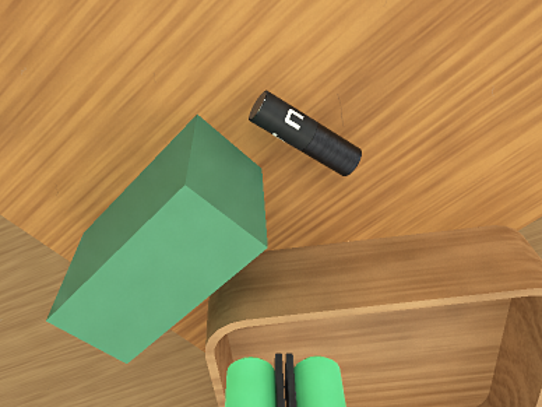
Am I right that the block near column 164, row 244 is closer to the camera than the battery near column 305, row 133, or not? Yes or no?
Yes

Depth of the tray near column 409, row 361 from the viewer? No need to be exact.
About 12 in

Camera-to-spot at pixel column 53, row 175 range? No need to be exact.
About 9 in

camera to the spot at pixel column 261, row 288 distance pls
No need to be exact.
About 9 in

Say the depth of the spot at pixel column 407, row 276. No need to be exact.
About 9 in

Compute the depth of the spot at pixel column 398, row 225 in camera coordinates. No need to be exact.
About 10 in

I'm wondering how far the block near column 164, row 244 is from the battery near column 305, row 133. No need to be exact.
About 3 in

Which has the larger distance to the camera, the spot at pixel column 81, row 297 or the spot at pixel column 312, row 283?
The spot at pixel column 312, row 283

